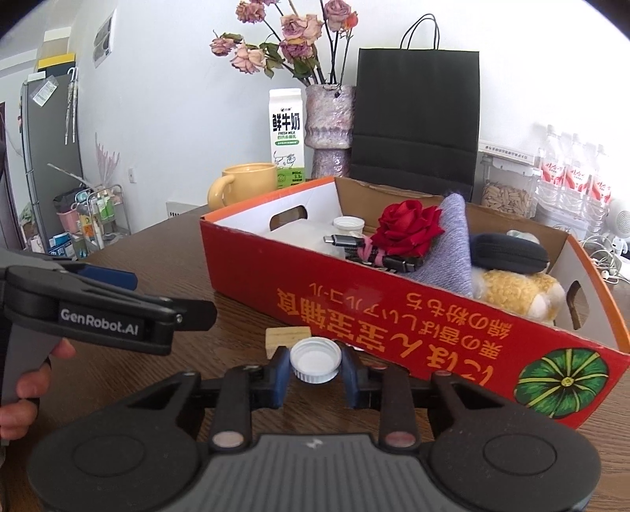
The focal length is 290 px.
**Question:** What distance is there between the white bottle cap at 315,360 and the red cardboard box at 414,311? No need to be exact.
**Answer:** About 58 mm apart.

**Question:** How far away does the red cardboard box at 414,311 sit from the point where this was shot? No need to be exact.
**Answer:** It's 151 mm away.

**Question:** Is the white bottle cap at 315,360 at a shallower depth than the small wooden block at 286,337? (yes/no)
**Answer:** Yes

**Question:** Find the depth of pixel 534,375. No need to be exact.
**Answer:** The camera is 121 mm from pixel 534,375.

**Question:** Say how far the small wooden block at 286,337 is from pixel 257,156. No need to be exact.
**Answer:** That's roughly 783 mm.

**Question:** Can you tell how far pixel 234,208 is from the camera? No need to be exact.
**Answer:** Roughly 256 mm.

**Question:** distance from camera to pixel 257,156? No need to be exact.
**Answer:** It's 830 mm away.

